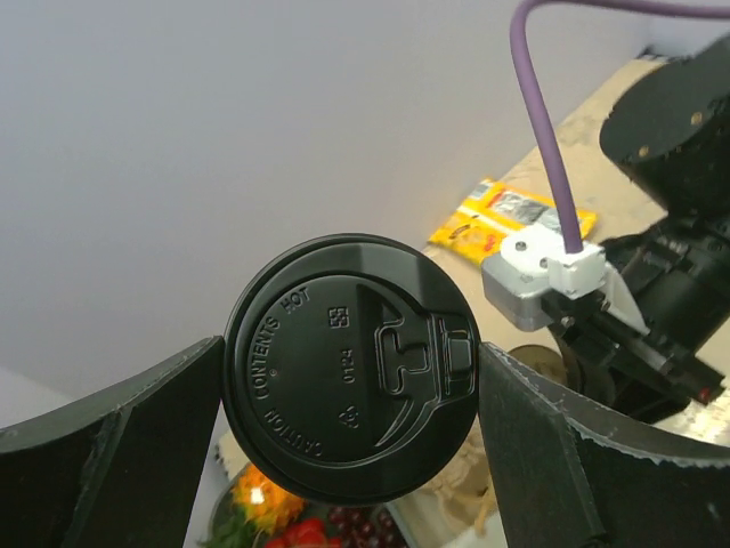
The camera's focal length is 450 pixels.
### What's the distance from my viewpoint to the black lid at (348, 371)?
14.0 centimetres.

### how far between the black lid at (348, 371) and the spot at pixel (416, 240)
Around 70.7 centimetres, point to point.

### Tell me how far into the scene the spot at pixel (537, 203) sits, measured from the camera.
It's about 74.9 centimetres away.

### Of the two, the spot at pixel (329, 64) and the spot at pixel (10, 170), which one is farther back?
Probably the spot at pixel (329, 64).

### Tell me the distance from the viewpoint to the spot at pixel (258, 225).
It's about 66.2 centimetres away.

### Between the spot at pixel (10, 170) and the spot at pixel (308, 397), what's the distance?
Somewhere around 53.2 centimetres.

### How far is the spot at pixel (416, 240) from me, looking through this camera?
Its depth is about 83.4 centimetres.

